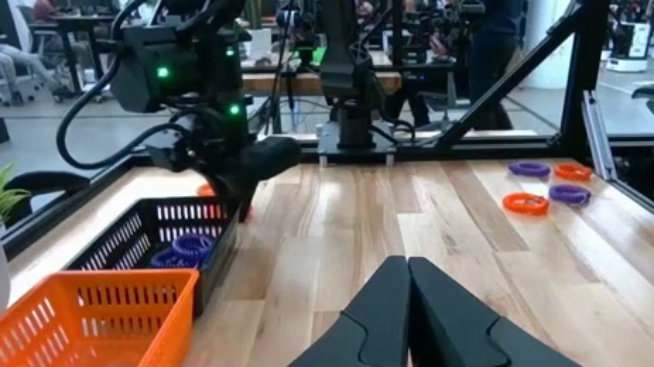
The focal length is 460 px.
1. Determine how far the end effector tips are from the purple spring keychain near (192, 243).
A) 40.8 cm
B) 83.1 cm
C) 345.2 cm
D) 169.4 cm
A)
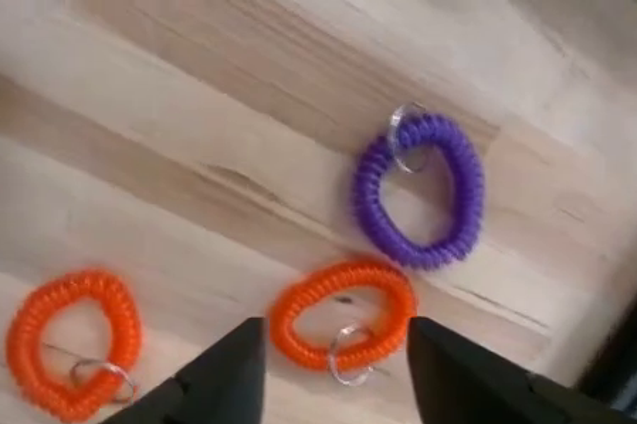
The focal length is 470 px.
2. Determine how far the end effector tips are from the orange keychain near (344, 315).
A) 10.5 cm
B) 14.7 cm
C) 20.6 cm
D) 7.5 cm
D)
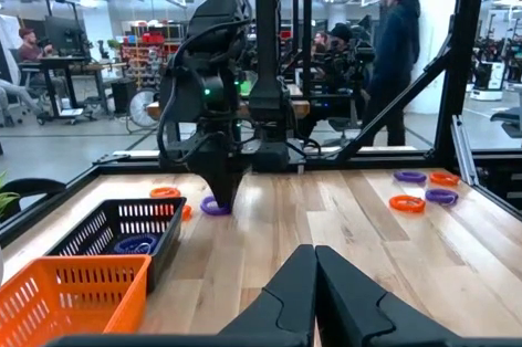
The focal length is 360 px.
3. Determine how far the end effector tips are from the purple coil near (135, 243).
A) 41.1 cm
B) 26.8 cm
A)
